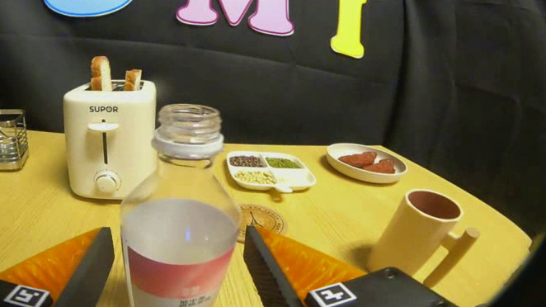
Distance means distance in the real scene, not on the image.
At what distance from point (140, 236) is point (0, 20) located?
2.487 feet

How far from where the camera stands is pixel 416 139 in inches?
40.61

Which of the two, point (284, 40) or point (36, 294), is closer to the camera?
point (36, 294)

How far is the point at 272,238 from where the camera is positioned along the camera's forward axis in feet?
0.45

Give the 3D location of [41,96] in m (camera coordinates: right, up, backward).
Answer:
(-0.554, 0.150, -0.465)

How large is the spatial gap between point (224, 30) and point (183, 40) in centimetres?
11.6

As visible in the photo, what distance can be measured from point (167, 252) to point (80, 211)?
245 millimetres

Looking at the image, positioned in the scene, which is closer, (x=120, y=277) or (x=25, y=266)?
(x=25, y=266)

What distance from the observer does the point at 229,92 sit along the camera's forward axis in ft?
2.29

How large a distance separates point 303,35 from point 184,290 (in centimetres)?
80.3

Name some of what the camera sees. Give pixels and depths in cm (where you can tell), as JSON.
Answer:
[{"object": "cup", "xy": [416, 229]}, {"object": "bottle", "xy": [179, 229], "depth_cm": 10.3}, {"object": "coaster", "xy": [261, 219]}]

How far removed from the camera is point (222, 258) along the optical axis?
115mm

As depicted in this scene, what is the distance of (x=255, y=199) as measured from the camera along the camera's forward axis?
400mm

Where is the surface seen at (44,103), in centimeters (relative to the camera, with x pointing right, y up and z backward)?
(-55.1, 13.2, -47.5)

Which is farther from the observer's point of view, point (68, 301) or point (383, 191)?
point (383, 191)

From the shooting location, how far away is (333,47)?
0.81 m

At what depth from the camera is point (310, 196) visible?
0.44 meters

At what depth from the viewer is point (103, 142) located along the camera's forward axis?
26.0 cm
